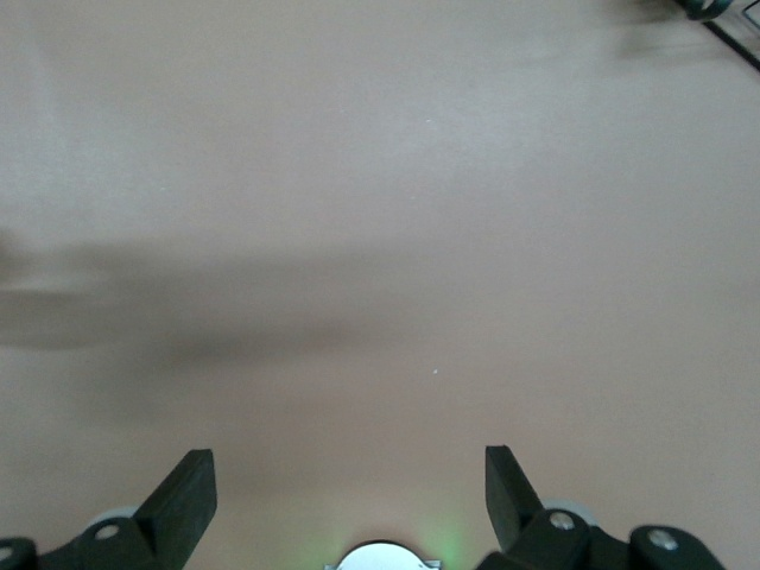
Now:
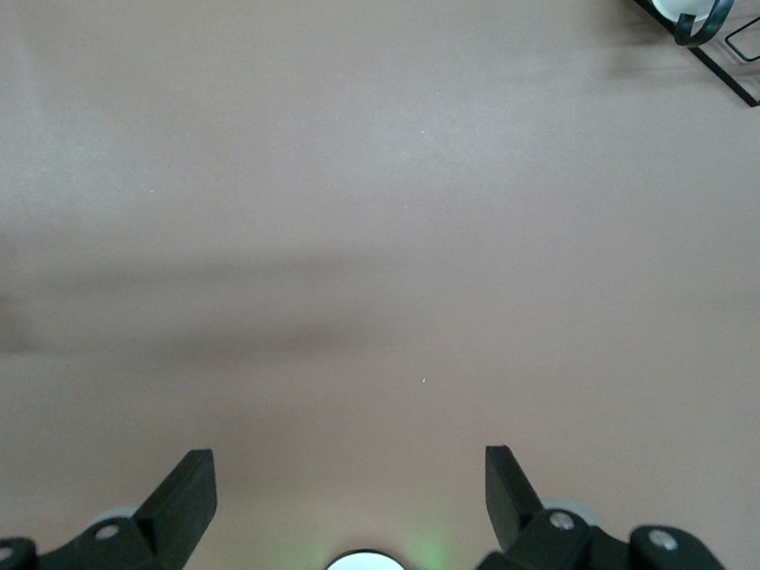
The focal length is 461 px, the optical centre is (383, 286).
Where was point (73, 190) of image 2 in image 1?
[87, 190]
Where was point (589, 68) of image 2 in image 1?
[598, 49]
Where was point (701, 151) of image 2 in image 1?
[718, 131]
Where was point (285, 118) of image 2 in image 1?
[290, 112]
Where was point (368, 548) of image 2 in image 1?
[384, 538]
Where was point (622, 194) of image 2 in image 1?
[635, 178]
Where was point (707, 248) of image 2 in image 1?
[726, 232]
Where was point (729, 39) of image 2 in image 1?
[747, 12]
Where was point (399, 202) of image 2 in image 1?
[406, 193]
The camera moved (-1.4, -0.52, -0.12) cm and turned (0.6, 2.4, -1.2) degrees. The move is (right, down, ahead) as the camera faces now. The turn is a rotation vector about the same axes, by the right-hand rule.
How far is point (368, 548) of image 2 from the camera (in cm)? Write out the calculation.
In image 1: (384, 538)
Lens distortion: small
Corrected for the turn = (384, 538) rotated by (-0.6, -2.4, 1.2) degrees = (359, 544)
Parallax in x = 359 - 368 = -9 px, too small to triangulate
Depth by eye ≈ 71.5 cm
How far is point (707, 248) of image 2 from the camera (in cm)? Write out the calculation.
In image 1: (726, 232)
Lens distortion: small
Corrected for the turn = (726, 232) rotated by (-0.6, -2.4, 1.2) degrees = (698, 245)
Parallax in x = 698 - 707 = -9 px, too small to triangulate
Depth by eye ≈ 61.6 cm
